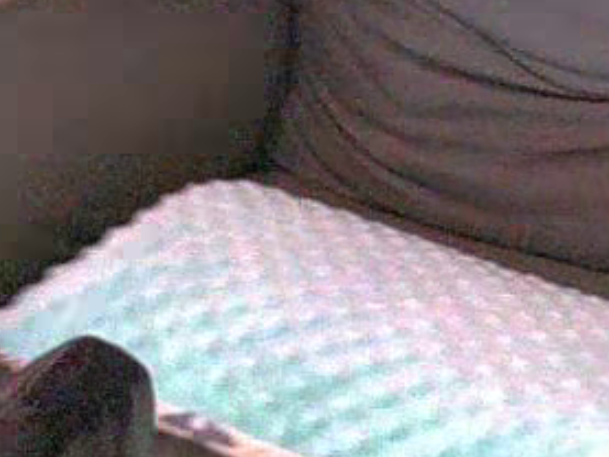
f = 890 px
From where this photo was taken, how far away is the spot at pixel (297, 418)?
0.461m
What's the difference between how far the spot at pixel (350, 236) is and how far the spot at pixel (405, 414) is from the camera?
0.119m
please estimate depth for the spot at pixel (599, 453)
0.413m
